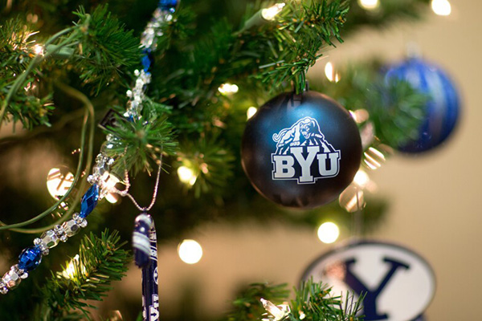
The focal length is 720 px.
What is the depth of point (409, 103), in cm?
61.3
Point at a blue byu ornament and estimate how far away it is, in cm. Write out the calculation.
Pixel: (300, 150)
Edges: (243, 161), (360, 139)
Apparent size = sqrt((360 - 243)^2 + (161 - 139)^2) = 119 px
Physical size: about 7.2 cm
Depth = focal length * physical size / apparent size = 720 * 7.2 / 119 = 43.6 cm
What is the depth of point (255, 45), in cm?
48.5
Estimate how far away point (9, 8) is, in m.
0.493
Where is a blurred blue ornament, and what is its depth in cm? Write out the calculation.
Pixel: (435, 105)
Edges: (419, 58), (439, 144)
Apparent size = sqrt((439 - 419)^2 + (144 - 58)^2) = 88 px
Physical size: about 8.2 cm
Depth = focal length * physical size / apparent size = 720 * 8.2 / 88 = 67.1 cm
